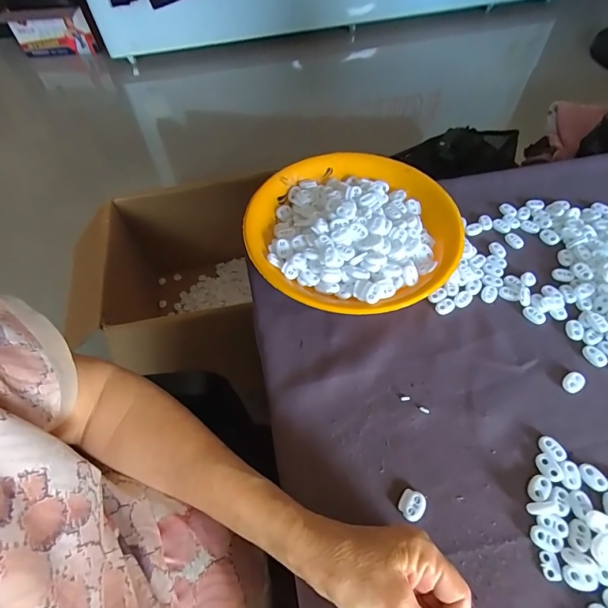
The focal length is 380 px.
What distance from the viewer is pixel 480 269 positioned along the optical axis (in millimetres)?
441

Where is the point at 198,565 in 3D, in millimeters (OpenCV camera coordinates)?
(-76, 188, 275)

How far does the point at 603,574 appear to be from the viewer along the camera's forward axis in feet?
0.921

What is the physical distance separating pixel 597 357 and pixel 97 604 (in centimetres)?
45.0

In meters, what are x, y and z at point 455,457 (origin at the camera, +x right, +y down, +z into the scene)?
(0.132, 0.134, 0.334)

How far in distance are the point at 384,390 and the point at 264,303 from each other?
0.515 feet

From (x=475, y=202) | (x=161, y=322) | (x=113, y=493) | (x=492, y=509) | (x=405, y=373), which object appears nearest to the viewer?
(x=113, y=493)

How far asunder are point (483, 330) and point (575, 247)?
0.170 metres

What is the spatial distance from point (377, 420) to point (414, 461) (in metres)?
0.046

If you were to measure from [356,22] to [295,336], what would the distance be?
2296 mm

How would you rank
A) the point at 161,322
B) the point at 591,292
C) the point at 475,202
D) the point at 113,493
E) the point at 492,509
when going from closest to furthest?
the point at 113,493, the point at 492,509, the point at 591,292, the point at 475,202, the point at 161,322

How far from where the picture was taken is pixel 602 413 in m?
0.350

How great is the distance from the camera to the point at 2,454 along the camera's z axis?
0.184 metres

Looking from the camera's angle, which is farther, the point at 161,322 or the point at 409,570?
the point at 161,322

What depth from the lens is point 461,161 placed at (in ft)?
2.653

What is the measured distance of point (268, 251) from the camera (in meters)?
0.425

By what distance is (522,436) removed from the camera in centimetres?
34.0

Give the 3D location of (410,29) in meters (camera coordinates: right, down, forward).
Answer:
(0.618, -1.593, 2.216)

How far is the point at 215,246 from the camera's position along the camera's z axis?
106.7cm

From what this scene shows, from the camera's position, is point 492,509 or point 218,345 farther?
point 218,345

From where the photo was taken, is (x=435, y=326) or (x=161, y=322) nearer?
(x=435, y=326)

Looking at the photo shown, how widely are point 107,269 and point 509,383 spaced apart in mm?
1033

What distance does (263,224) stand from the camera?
0.457 m
